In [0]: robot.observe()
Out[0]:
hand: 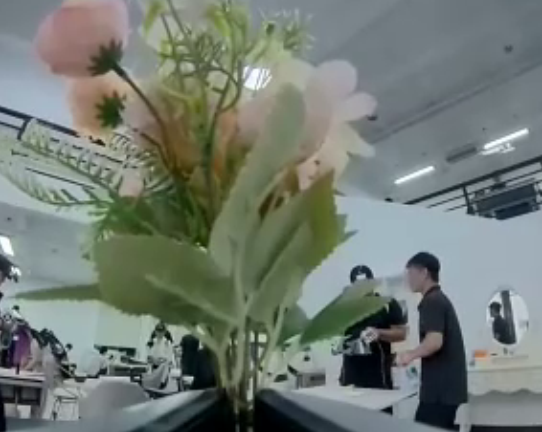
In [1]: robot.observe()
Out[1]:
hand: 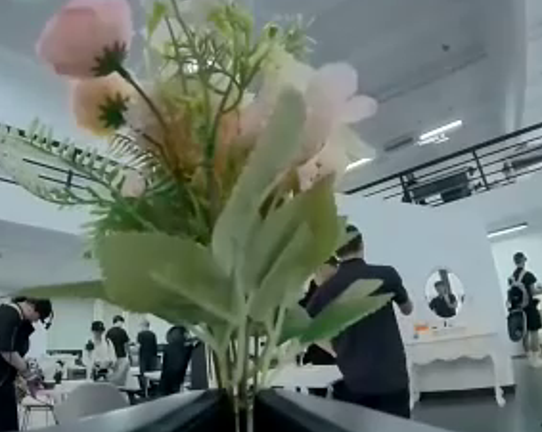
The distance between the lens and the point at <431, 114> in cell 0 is 5.52 m.
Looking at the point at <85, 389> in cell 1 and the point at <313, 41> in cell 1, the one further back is the point at <313, 41> in cell 1.
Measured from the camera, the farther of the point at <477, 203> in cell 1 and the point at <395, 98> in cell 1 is the point at <395, 98> in cell 1.
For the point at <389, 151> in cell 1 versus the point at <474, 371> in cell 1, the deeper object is the point at <389, 151> in cell 1.
